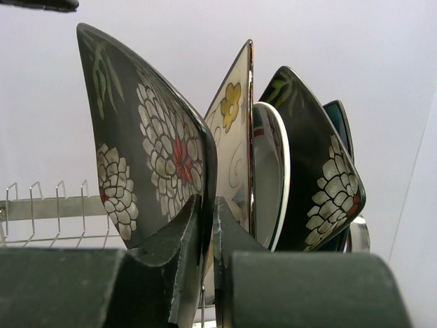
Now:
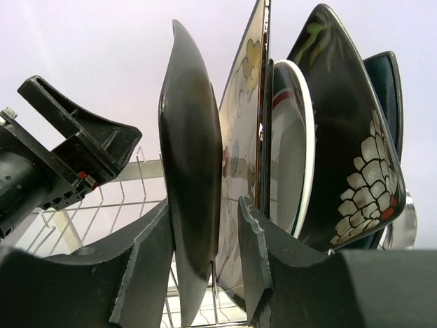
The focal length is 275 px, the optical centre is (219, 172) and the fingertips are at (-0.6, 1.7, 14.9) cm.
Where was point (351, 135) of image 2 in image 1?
[314, 163]
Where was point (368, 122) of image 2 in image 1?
[327, 148]
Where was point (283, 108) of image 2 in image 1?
[257, 143]
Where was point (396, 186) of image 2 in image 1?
[357, 186]
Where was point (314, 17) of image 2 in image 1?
[278, 75]
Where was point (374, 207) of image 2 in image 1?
[339, 212]
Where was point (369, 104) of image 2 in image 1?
[328, 132]
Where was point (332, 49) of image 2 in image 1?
[293, 99]
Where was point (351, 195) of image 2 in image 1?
[317, 211]
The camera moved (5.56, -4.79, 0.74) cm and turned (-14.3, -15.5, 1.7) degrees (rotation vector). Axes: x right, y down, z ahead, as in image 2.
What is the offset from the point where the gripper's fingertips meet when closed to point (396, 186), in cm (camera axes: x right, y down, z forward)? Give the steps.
In image 1: (357, 186)
Lens distortion: small
Without the rotation = (357, 186) rotated by (14.3, 15.5, -1.7) degrees = (473, 105)
Shift in y = 105 - 186 = -81 px
Pixels from centre = 105 - 172 = -67 px
Depth = (focal length * move down - pixels from centre * move ahead) / shift = (275 * (-4.79) - (-67) * 0.74) / (-81) = (-1317.25 - (-49.58)) / (-81) = -1267.67 / (-81) = 15.7 cm
Right of the camera ~ 10.3 cm
Down from the camera ~ 0.8 cm
From the fingertips = (right, down, depth) - fingertips = (10.3, 0.8, 15.7) - (-0.6, 1.7, 14.9) = (10.9, -0.9, 0.8) cm
Between the fingers? no
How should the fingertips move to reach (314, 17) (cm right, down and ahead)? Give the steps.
In image 1: (278, 75)
Lens distortion: small
Without the rotation = (278, 75) rotated by (14.3, 15.5, -1.7) degrees = (374, -33)
Shift in x = 374 - 314 = 60 px
Pixels from centre = 374 - 219 = 155 px
Depth = (focal length * move right - pixels from centre * move ahead) / shift = (275 * 5.56 - 155 * 0.74) / 60 = (1529 - 114.7) / 60 = 1414.3 / 60 = 23.6 cm
Right of the camera ~ 8.3 cm
Down from the camera ~ -13.4 cm
From the fingertips = (right, down, depth) - fingertips = (8.3, -13.4, 23.6) - (-0.6, 1.7, 14.9) = (8.9, -15.1, 8.7) cm
Between the fingers? no
